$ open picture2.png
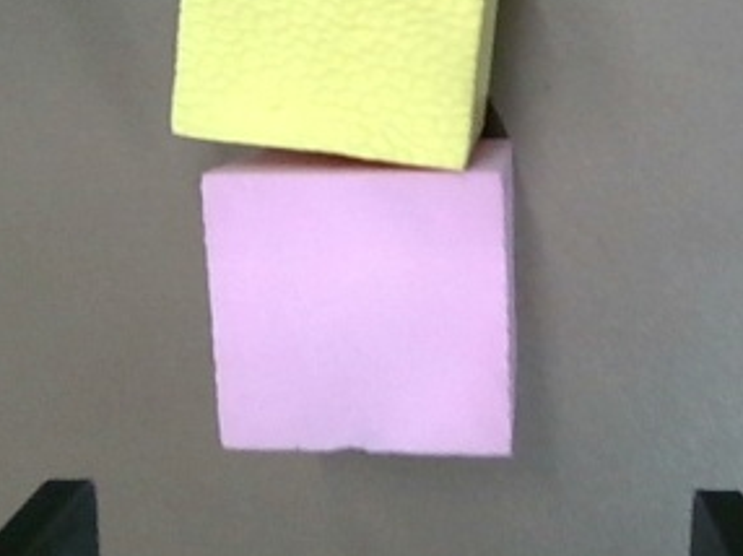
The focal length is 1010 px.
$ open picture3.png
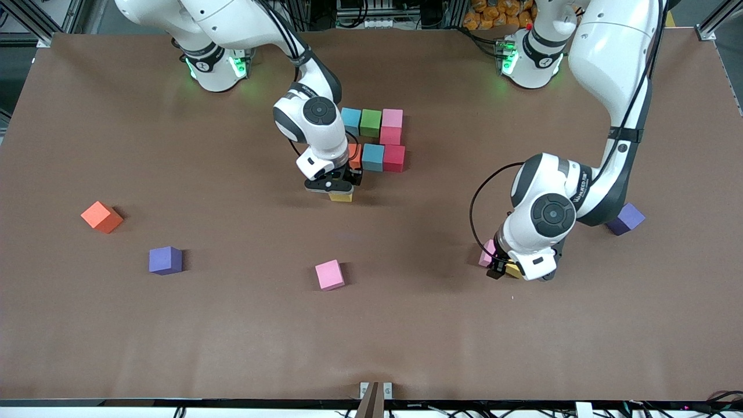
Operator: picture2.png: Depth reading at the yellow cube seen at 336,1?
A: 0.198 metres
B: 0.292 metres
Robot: A: 0.198 metres
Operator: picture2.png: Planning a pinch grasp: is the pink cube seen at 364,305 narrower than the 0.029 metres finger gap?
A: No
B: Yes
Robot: A: No
